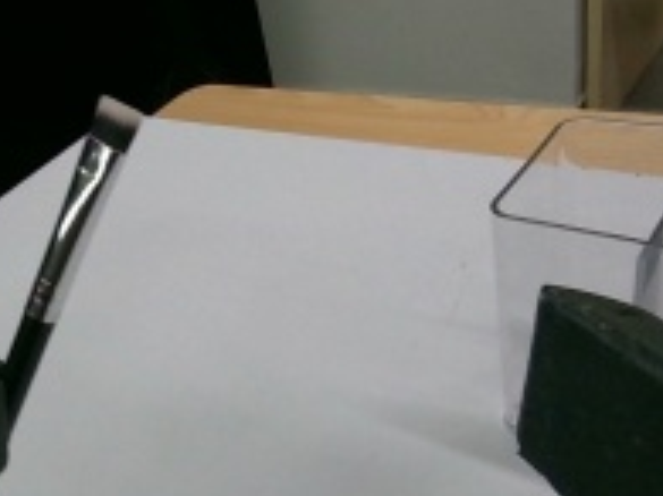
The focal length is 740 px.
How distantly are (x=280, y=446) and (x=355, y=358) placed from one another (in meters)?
0.057

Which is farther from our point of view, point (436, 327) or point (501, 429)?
point (436, 327)

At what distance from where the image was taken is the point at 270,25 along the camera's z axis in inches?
70.58

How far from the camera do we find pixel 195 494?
288 millimetres

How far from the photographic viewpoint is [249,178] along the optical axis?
484 mm

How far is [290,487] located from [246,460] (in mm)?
24

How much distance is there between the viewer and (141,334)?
0.374 metres

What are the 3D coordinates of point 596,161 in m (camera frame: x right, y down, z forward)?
(0.086, -0.029, 0.270)

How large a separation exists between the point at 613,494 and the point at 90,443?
0.901 feet

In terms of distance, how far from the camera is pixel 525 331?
0.259 metres

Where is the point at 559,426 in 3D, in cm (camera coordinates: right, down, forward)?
(2.7, 2.2, 9.7)

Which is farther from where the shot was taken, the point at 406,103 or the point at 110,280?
the point at 406,103

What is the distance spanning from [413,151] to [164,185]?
16.4 centimetres

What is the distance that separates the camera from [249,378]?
1.104 feet

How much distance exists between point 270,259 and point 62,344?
4.81 inches

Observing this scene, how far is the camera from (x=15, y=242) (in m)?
0.470

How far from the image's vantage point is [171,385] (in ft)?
1.115

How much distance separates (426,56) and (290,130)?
1148 mm

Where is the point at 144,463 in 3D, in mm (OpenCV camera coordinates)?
(-79, 93, 304)

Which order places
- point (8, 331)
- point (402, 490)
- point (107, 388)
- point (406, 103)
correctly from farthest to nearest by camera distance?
point (406, 103) > point (8, 331) > point (107, 388) > point (402, 490)

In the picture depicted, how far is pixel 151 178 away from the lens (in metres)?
0.510

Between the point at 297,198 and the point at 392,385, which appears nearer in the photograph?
the point at 392,385

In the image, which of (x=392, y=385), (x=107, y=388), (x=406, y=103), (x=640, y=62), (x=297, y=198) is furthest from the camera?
(x=640, y=62)
